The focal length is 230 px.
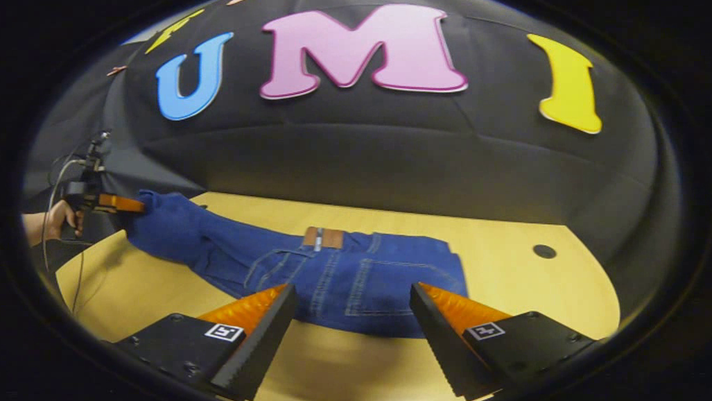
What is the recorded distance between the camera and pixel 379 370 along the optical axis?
0.562 feet

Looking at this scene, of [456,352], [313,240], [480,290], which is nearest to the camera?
[456,352]

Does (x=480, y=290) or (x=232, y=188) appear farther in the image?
(x=232, y=188)

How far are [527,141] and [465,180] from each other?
16.6 centimetres

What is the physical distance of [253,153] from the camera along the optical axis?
0.502 meters

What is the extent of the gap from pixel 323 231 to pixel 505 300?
1.128ft

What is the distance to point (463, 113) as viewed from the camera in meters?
0.337

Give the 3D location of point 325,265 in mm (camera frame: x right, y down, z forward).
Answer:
(-46, 112, 321)

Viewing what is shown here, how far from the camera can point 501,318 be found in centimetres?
8.1

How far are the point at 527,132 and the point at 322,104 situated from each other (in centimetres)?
40.5

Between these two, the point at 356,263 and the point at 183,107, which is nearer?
the point at 356,263

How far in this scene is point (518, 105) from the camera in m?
0.290

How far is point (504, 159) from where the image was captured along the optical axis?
1.186 ft

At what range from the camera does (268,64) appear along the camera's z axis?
0.353m

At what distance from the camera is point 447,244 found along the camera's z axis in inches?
14.44

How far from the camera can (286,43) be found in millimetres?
323

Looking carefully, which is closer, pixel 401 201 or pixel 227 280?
pixel 227 280

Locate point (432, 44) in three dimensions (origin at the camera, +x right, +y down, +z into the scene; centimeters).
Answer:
(13.3, -30.7, 27.5)

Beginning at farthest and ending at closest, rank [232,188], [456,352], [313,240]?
[232,188], [313,240], [456,352]

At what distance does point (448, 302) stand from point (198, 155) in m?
0.732

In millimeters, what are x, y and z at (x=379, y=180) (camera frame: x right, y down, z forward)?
(51, -50, 474)

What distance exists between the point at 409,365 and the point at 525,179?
0.436m

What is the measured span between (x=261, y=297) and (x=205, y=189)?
71.6 cm
